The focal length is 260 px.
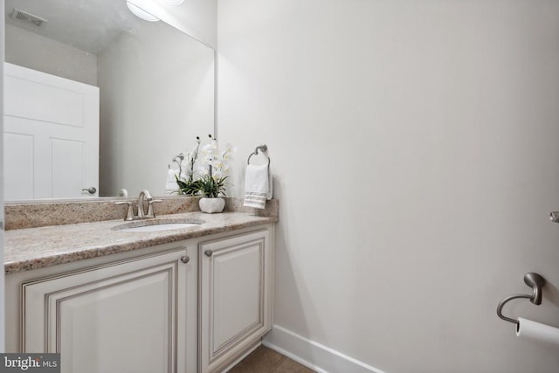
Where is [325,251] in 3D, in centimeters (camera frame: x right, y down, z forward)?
(25, 35, 141)

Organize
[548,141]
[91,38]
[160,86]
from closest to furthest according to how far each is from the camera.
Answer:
[548,141] → [91,38] → [160,86]

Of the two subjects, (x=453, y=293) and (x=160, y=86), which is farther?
(x=160, y=86)

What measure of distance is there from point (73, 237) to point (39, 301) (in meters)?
0.28

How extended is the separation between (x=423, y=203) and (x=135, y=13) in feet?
5.95

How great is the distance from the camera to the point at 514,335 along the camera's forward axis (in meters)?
0.97

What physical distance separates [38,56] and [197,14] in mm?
998

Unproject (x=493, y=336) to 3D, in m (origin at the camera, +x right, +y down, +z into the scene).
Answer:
(0.82, 0.57, 1.01)

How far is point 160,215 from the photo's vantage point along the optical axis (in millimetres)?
1589

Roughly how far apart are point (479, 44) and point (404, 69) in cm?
26

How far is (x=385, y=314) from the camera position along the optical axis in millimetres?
1240

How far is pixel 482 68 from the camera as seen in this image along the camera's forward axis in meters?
1.00

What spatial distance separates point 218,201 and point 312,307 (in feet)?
2.78

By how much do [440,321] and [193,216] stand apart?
1.36 metres

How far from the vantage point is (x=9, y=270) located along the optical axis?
26.0 inches

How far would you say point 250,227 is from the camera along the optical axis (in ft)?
4.68

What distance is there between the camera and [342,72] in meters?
1.34

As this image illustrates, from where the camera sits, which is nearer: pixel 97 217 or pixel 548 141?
pixel 548 141

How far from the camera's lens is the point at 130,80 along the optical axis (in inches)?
57.2

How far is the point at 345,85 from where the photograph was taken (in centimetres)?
133

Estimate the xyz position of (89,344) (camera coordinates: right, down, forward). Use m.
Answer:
(-0.60, 0.50, 0.83)

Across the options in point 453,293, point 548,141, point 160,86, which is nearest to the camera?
point 548,141

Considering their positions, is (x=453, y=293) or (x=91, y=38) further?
(x=91, y=38)
